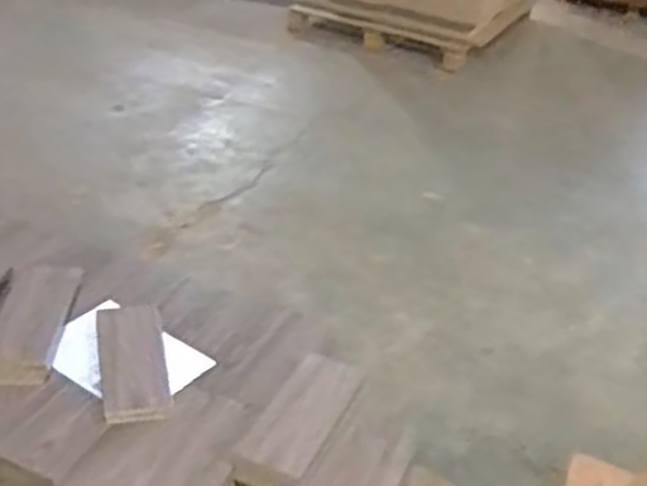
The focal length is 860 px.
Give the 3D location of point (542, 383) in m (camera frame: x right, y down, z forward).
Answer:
(0.634, 0.406, 2.471)

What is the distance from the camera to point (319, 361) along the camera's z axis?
157.4 cm

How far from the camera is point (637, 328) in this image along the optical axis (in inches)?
103.69

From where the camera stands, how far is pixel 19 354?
4.993 feet

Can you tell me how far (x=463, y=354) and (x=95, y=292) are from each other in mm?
1168

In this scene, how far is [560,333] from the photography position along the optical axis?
258.9cm

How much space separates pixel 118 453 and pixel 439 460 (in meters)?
0.99

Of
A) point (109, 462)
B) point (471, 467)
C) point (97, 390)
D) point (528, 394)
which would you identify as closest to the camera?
point (109, 462)

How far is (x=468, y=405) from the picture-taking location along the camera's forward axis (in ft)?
7.87

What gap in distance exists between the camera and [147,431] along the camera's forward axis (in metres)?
1.46

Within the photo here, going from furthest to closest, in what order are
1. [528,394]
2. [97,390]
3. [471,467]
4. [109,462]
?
[528,394]
[471,467]
[97,390]
[109,462]

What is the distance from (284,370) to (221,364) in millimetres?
125

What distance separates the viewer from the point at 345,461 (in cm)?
152.5

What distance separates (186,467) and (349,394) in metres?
0.30

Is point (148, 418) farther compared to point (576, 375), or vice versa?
point (576, 375)

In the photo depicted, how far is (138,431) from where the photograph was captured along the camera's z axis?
1455mm

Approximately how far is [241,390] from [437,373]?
3.296 feet

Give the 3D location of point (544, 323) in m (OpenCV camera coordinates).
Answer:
(0.676, 0.248, 2.619)

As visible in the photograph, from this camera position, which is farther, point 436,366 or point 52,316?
point 436,366

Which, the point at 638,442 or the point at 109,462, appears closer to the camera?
the point at 109,462

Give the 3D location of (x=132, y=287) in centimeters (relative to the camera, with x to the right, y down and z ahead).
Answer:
(-39.6, 9.2, 177.9)

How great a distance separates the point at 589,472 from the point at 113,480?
113.0cm

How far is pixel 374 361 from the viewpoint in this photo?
8.103 feet
